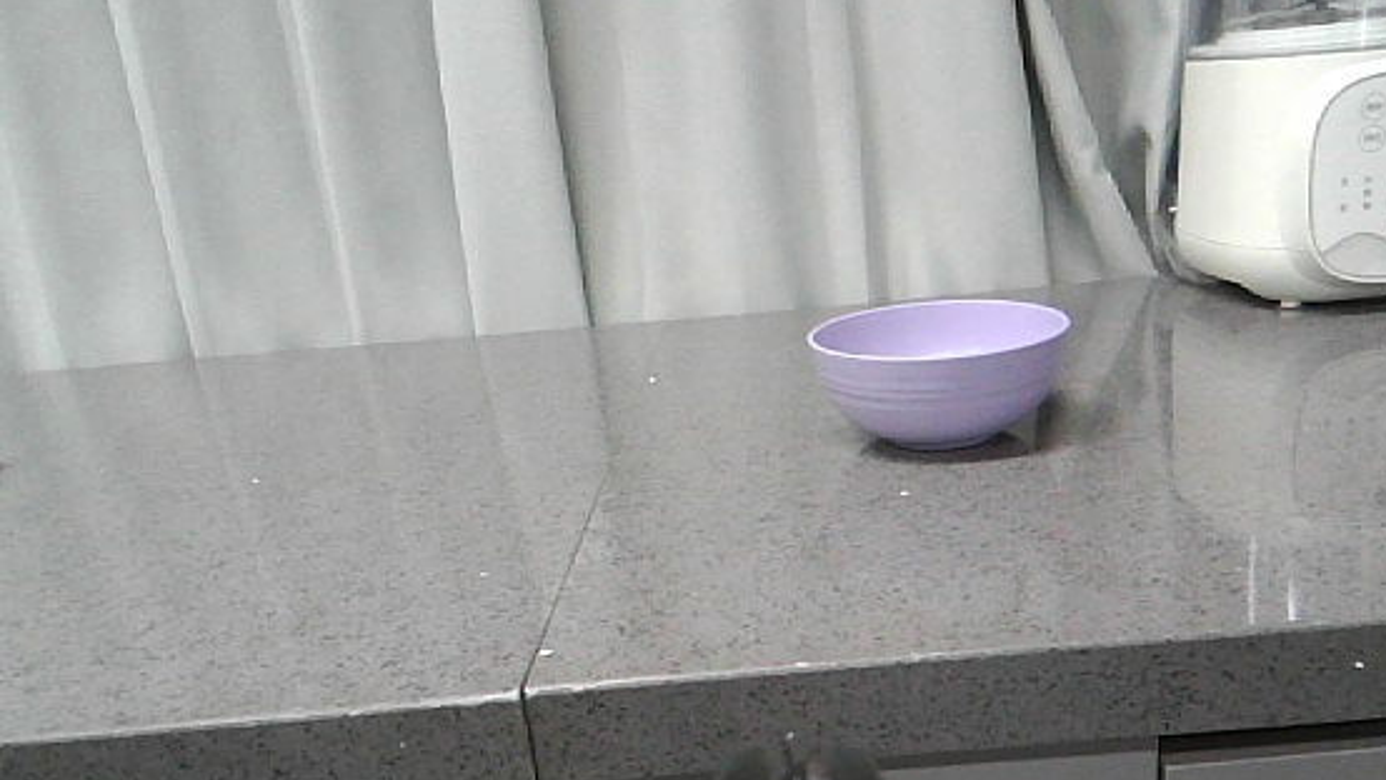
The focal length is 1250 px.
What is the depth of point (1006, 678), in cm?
44.0
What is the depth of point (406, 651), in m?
0.477
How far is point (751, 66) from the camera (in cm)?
98.4
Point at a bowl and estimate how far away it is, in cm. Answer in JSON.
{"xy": [936, 371], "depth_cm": 59.3}
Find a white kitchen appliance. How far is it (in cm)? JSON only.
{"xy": [1359, 101], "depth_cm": 78.7}
